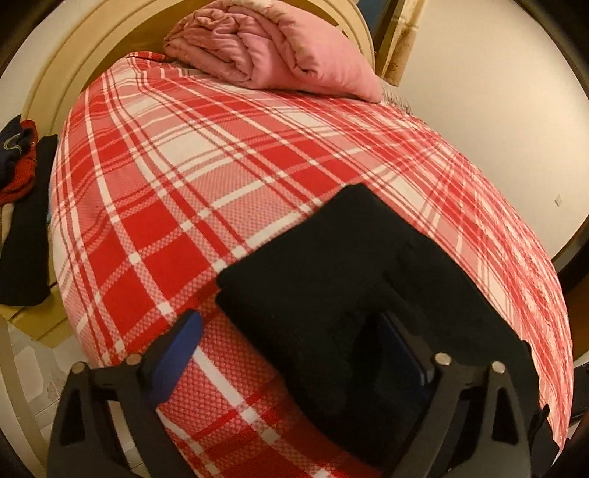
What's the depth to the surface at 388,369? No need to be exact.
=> approximately 3 inches
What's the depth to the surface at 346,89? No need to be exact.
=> approximately 16 inches
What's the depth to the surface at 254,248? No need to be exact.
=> approximately 5 inches
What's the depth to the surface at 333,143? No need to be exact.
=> approximately 9 inches
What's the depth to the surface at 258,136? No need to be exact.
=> approximately 8 inches
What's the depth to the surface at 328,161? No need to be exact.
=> approximately 8 inches
